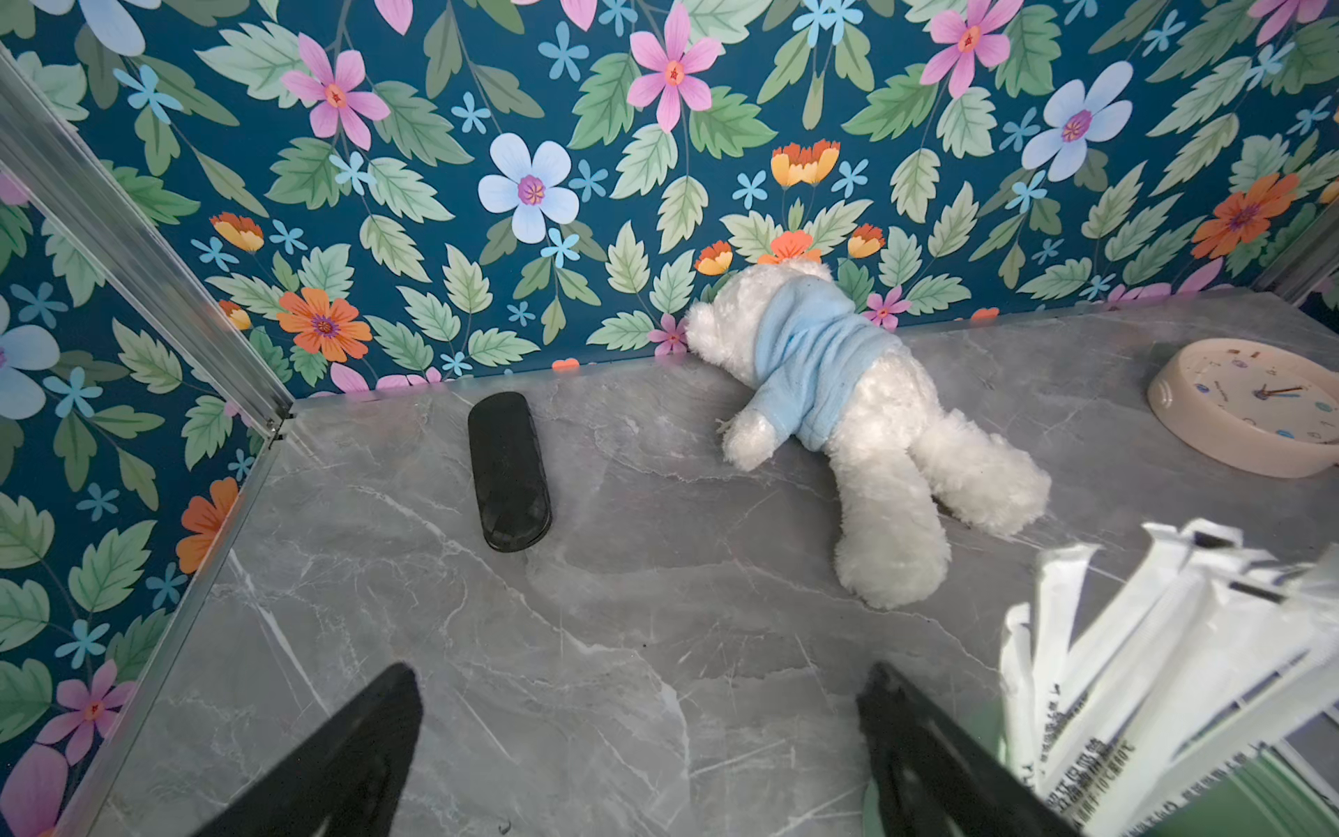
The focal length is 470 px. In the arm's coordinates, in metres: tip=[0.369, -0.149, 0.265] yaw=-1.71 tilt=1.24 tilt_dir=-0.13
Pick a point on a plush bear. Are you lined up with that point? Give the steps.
Plush bear: pixel (844, 388)
Spot straight below the gripper: (668, 832)
Gap right in the picture ≈ 0.146 m
Gap up in the picture ≈ 0.236 m
Picture right, in the arm's axes = (cos(yaw), sin(yaw)) = (cos(-1.71), sin(-1.71)) = (-0.139, -0.990)
Picture up, in the arm's axes = (-sin(yaw), cos(yaw)) = (0.990, -0.139)
Move = gap right × picture right + gap up × picture up = 0.146 × (-0.139, -0.990) + 0.236 × (0.990, -0.139) = (0.213, -0.177) m
Target = tip + move = (0.369, -0.149) + (0.213, -0.177) = (0.582, -0.326) m
Length of the move = √(0.213² + (-0.177)²) = 0.277 m
Lined up (within 0.02 m)? 0.277 ≥ 0.02, so no
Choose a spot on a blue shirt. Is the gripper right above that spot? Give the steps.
Blue shirt: pixel (820, 344)
Spot straight below the gripper: (668, 832)
Gap right in the picture ≈ 0.134 m
Gap up in the picture ≈ 0.270 m
Picture right, in the arm's axes = (cos(yaw), sin(yaw)) = (cos(-1.71), sin(-1.71)) = (-0.139, -0.990)
Picture up, in the arm's axes = (-sin(yaw), cos(yaw)) = (0.990, -0.139)
Move = gap right × picture right + gap up × picture up = 0.134 × (-0.139, -0.990) + 0.270 × (0.990, -0.139) = (0.249, -0.170) m
Target = tip + move = (0.369, -0.149) + (0.249, -0.170) = (0.618, -0.319) m
Length of the move = √(0.249² + (-0.170)²) = 0.301 m
Lined up (within 0.02 m)? 0.301 ≥ 0.02, so no
